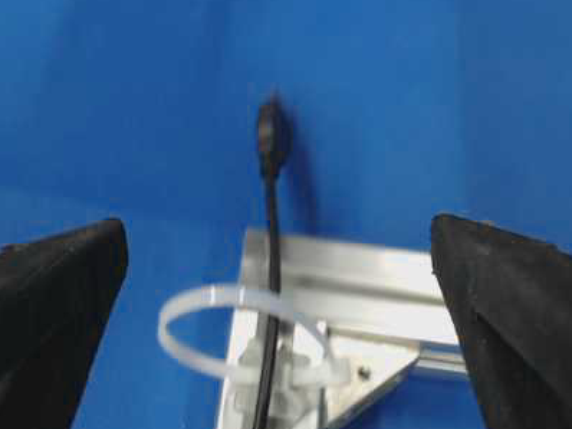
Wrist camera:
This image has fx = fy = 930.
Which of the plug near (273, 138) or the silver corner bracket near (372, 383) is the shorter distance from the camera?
silver corner bracket

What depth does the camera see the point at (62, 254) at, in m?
0.127

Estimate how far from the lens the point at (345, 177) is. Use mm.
342

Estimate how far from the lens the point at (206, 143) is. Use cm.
34.3

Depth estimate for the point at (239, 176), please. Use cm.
33.7

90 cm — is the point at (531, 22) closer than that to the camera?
yes

